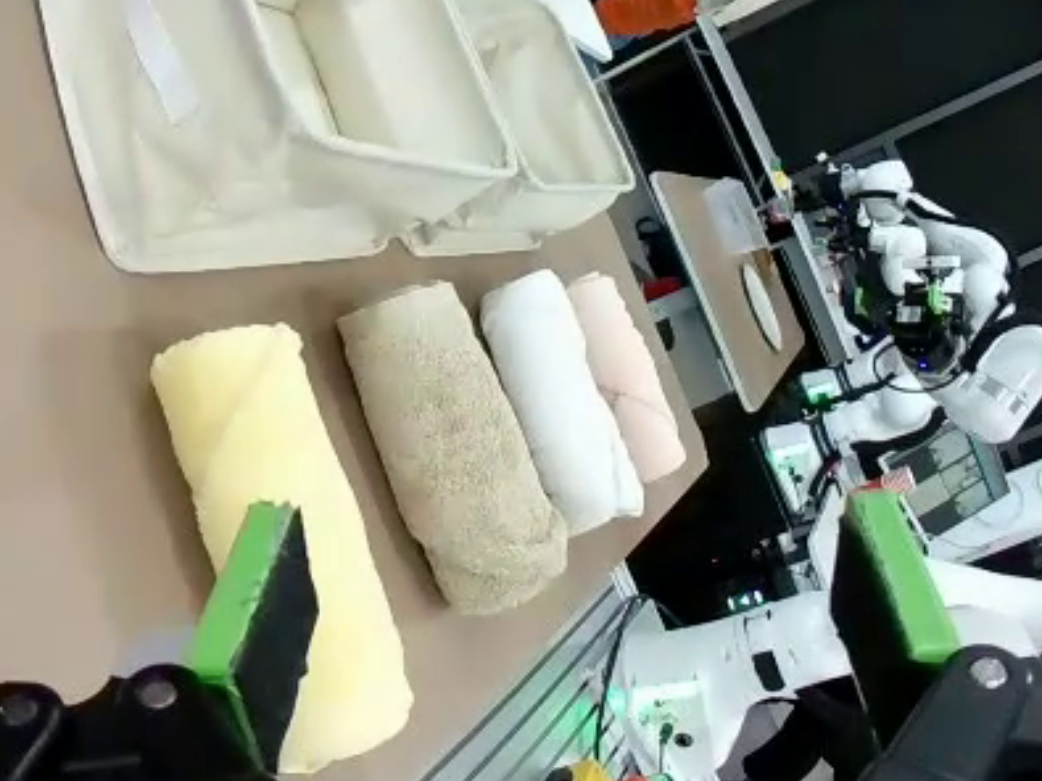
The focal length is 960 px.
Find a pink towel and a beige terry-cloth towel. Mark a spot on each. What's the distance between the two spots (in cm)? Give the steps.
Pink towel: at (621, 360), depth ≈ 93.0 cm
Beige terry-cloth towel: at (478, 515), depth ≈ 55.9 cm
Gap across the image ≈ 12.0 cm
Depth gap = 93.0 − 55.9 = 37.1 cm
Distance = √(gap across the image² + depth gap²) = √(12.0² + 37.1²) = 39.0 cm
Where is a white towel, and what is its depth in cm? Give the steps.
Position in the image: (531, 331)
Opposite edges: (513, 283), (604, 520)
Size in the image = √((604 − 513)² + (520 − 283)²) = 254 px
Actual size ≈ 20.7 cm
Distance = focal length × actual size ÷ size in the image = 960 × 20.7 ÷ 254 = 78.2 cm
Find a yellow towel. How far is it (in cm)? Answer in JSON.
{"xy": [251, 439], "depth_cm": 41.7}
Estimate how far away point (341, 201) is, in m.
0.54
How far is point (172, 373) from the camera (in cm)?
42.5
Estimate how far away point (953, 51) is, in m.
3.98
